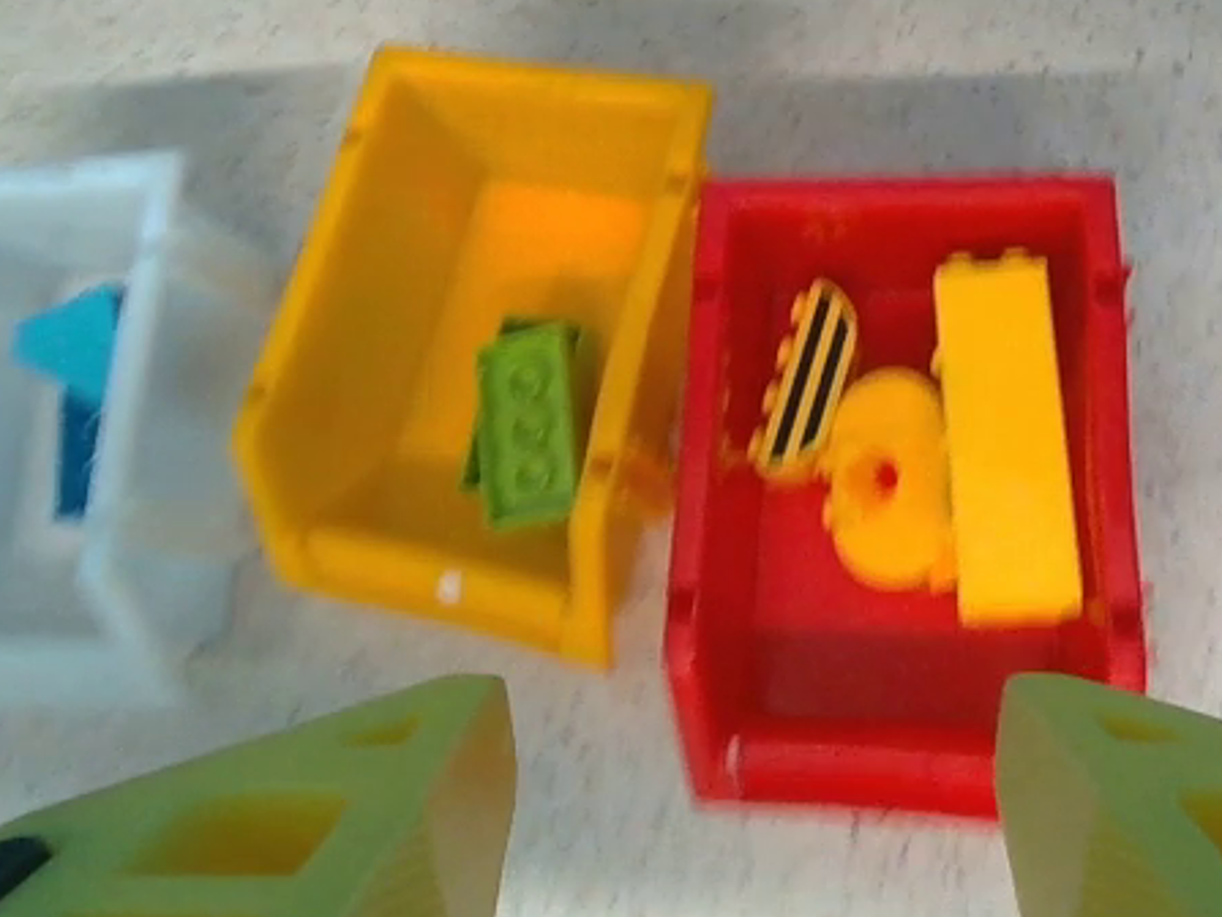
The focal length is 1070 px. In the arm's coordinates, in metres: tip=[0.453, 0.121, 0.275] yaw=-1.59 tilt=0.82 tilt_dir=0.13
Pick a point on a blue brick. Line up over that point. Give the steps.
Blue brick: pixel (72, 350)
Going straight down, the gripper lands at: (873, 723)
Error right in the image ≈ -0.266 m
Error up in the image ≈ 0.120 m
Image right, in the arm's axes = (cos(yaw), sin(yaw)) = (cos(-1.59), sin(-1.59)) = (-0.019, -1.000)
Image up, in the arm's axes = (-sin(yaw), cos(yaw)) = (1.000, -0.019)
Move = error right × image right + error up × image up = -0.266 × (-0.019, -1.000) + 0.120 × (1.000, -0.019) = (0.125, 0.264) m
New position = tip + move = (0.453, 0.121) + (0.125, 0.264) = (0.578, 0.385) m
Length of the move = √(0.125² + 0.264²) = 0.292 m
Lined up already (within 0.02 m)? 0.292 ≥ 0.02, so no
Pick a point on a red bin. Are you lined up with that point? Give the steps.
Red bin: pixel (871, 754)
Going straight down, the gripper lands at: (873, 723)
Error right in the image ≈ 0.000 m
Error up in the image ≈ -0.008 m
Image right, in the arm's axes = (cos(yaw), sin(yaw)) = (cos(-1.59), sin(-1.59)) = (-0.019, -1.000)
Image up, in the arm's axes = (-sin(yaw), cos(yaw)) = (1.000, -0.019)
Move = error right × image right + error up × image up = 0.000 × (-0.019, -1.000) + (-0.008) × (1.000, -0.019) = (-0.008, 0.000) m
New position = tip + move = (0.453, 0.121) + (-0.008, 0.000) = (0.445, 0.121) m
Length of the move = √((-0.008)² + 0.000²) = 0.008 m
Lined up (within 0.02 m)? 0.008 < 0.02, so yes
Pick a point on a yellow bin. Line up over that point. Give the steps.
Yellow bin: pixel (410, 579)
Going straight down, the gripper lands at: (873, 723)
Error right in the image ≈ -0.143 m
Error up in the image ≈ 0.042 m
Image right, in the arm's axes = (cos(yaw), sin(yaw)) = (cos(-1.59), sin(-1.59)) = (-0.019, -1.000)
Image up, in the arm's axes = (-sin(yaw), cos(yaw)) = (1.000, -0.019)
Move = error right × image right + error up × image up = -0.143 × (-0.019, -1.000) + 0.042 × (1.000, -0.019) = (0.045, 0.142) m
New position = tip + move = (0.453, 0.121) + (0.045, 0.142) = (0.498, 0.263) m
Length of the move = √(0.045² + 0.142²) = 0.149 m
Lined up already (within 0.02 m)? 0.149 ≥ 0.02, so no
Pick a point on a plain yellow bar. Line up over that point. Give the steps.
Plain yellow bar: pixel (1005, 443)
Going straight down, the gripper lands at: (873, 723)
Error right in the image ≈ 0.042 m
Error up in the image ≈ 0.072 m
Image right, in the arm's axes = (cos(yaw), sin(yaw)) = (cos(-1.59), sin(-1.59)) = (-0.019, -1.000)
Image up, in the arm's axes = (-sin(yaw), cos(yaw)) = (1.000, -0.019)
Move = error right × image right + error up × image up = 0.042 × (-0.019, -1.000) + 0.072 × (1.000, -0.019) = (0.071, -0.043) m
New position = tip + move = (0.453, 0.121) + (0.071, -0.043) = (0.524, 0.078) m
Length of the move = √(0.071² + (-0.043)²) = 0.083 m
Lined up already (within 0.02 m)? 0.083 ≥ 0.02, so no
